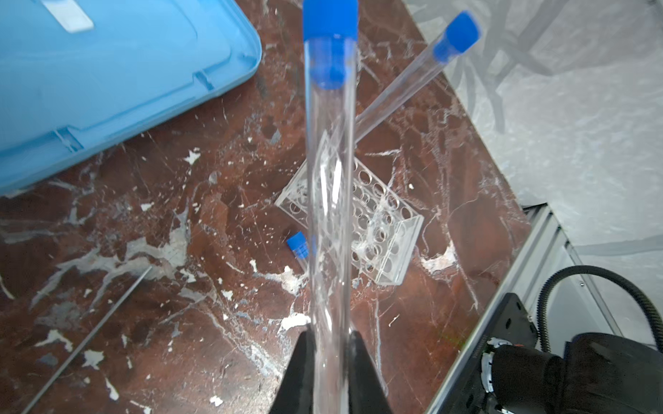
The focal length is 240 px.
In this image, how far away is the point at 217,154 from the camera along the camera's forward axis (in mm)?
215

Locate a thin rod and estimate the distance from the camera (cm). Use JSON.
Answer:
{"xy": [96, 329], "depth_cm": 15.4}

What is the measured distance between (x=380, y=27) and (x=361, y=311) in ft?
1.202

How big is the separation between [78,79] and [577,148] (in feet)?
2.015

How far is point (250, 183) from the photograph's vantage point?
0.221 m

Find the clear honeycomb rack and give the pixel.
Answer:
(380, 217)

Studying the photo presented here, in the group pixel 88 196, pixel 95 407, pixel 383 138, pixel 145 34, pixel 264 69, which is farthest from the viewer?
pixel 383 138

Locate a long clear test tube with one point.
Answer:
(329, 187)

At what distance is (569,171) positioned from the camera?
406mm

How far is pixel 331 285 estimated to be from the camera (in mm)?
83

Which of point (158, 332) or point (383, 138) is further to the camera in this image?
point (383, 138)

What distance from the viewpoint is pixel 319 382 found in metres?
0.082

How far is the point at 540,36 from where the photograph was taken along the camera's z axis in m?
0.362

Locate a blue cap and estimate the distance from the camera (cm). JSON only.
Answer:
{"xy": [329, 30], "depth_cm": 6.3}

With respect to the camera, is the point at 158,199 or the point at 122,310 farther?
the point at 158,199

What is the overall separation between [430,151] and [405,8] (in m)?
0.243

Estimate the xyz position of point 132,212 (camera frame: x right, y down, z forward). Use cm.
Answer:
(-14.6, 0.4, 17.9)

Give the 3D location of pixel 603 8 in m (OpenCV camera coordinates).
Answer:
(0.349, -0.238, 0.311)

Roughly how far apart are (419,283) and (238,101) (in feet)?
0.867

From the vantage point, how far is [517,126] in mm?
431

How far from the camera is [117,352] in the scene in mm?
158
